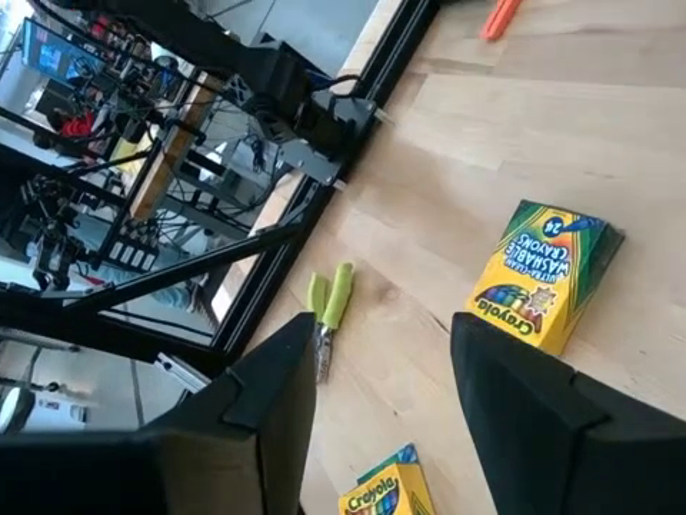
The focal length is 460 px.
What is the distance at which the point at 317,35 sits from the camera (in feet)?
10.942

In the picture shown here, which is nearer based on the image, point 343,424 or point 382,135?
point 343,424

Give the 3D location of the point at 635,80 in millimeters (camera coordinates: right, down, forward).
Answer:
(226, -136, 352)

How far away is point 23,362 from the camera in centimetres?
459.6

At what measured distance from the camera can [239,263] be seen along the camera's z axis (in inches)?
31.04

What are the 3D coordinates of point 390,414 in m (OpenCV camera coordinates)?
(0.043, 0.141, 0.418)

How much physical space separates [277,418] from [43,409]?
4.573m

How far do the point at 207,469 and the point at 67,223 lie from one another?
2.146 m

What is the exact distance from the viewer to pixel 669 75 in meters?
0.333

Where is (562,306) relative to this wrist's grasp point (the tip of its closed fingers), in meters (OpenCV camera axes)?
(0.134, 0.015, 0.196)

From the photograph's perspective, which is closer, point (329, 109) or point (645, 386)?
point (645, 386)

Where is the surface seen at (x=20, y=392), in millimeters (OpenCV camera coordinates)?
(-2515, 1054, 3619)

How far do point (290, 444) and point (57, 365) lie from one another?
5929 millimetres

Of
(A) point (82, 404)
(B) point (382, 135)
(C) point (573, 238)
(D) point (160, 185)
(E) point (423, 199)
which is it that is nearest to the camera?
(C) point (573, 238)

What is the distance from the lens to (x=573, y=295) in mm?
306

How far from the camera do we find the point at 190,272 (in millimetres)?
597

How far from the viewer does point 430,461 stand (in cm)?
36.6

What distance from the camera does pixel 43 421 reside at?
3.709m

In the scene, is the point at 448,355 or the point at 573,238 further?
the point at 448,355

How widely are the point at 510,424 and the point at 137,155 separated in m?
2.008

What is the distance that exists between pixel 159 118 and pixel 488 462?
6.387ft

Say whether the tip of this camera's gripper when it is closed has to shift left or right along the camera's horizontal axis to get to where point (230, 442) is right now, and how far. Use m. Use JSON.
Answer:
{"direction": "left", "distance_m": 0.023}

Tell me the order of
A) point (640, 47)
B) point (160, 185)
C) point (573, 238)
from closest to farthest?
point (573, 238) → point (640, 47) → point (160, 185)

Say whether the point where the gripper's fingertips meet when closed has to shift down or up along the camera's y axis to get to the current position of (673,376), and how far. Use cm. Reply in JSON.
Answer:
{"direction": "down", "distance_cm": 5.1}

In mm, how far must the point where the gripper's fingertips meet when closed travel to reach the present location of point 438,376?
303

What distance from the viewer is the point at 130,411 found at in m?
3.374

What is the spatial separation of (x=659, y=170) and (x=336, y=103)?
0.440m
